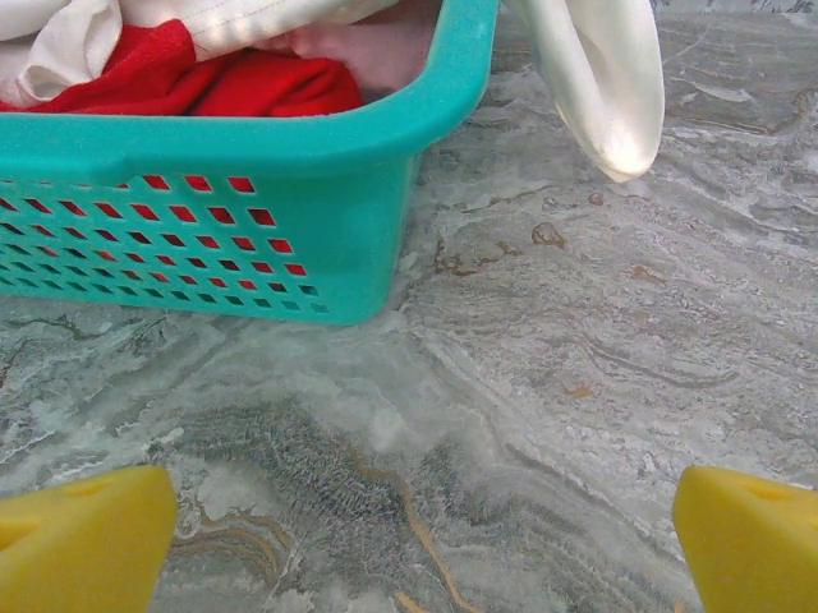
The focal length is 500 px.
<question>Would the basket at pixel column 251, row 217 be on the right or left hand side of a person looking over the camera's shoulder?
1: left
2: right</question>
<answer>1: left</answer>
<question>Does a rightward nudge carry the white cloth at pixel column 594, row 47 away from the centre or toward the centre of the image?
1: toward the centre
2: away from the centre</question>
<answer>2: away from the centre</answer>
